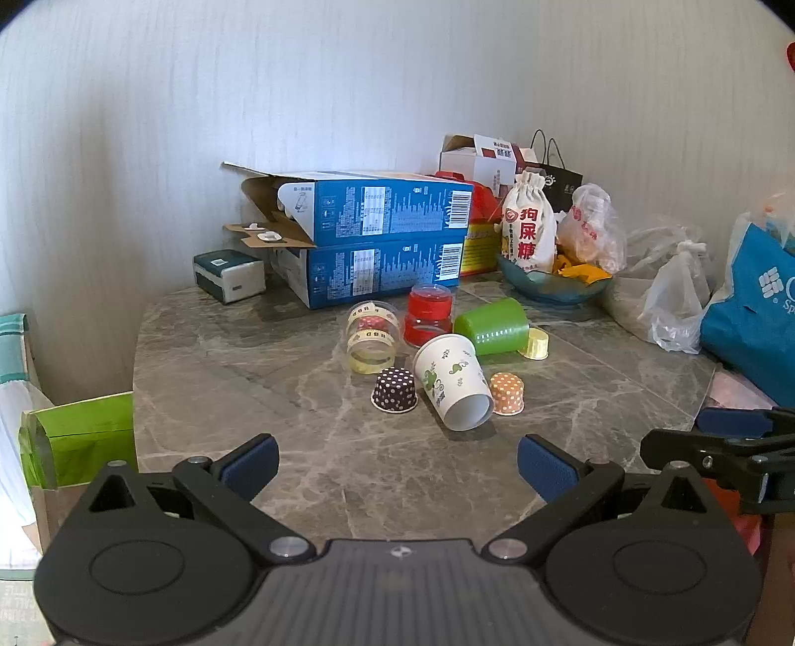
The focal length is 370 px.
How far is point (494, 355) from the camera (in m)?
0.488
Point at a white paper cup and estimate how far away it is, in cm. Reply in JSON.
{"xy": [453, 380], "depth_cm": 34.3}
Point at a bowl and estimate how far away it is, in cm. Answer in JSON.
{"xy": [551, 288], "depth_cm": 61.5}
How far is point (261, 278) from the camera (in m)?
0.616
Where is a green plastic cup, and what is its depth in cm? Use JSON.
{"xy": [492, 326], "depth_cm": 45.4}
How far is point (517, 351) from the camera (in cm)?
49.9
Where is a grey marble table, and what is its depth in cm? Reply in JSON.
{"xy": [248, 378], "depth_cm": 40.9}
